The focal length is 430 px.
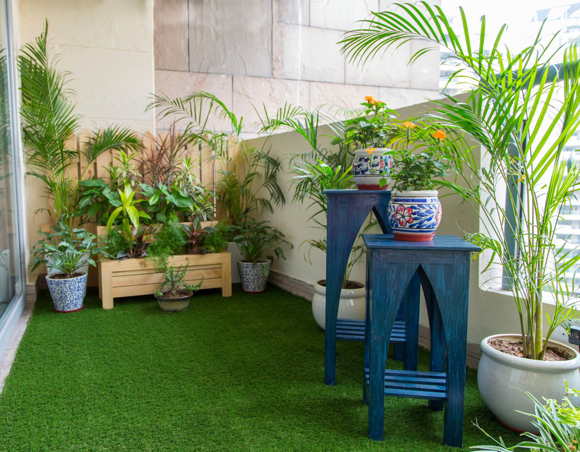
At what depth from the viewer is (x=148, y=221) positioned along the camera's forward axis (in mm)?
3787

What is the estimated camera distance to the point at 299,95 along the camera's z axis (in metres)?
4.99

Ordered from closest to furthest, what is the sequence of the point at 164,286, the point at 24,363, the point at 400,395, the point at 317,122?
the point at 400,395
the point at 24,363
the point at 317,122
the point at 164,286

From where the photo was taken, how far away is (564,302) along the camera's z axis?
1.81 metres

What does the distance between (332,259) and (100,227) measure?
228cm

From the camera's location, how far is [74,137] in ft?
12.6

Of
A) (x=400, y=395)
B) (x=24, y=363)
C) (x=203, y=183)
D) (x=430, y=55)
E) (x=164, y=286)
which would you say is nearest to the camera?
(x=400, y=395)

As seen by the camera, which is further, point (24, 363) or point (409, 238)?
point (24, 363)

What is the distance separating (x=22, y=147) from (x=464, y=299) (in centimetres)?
366

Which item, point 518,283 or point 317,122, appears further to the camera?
point 317,122

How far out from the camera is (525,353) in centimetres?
178

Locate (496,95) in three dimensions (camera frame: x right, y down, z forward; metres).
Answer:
(0.79, -0.50, 1.65)

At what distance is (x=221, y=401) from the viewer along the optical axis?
1977 millimetres

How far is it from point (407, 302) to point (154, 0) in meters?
3.93

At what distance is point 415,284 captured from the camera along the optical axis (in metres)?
2.16

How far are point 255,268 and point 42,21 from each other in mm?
2845

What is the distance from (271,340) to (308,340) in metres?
0.23

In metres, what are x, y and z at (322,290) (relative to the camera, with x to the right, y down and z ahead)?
(0.20, 0.41, 2.74)

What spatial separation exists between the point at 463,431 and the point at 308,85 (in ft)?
13.5

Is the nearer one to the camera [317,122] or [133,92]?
[317,122]

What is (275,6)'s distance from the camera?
4785mm

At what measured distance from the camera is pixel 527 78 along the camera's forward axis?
63.7 inches

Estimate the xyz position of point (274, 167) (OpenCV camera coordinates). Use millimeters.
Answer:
(-145, -540, 4000)
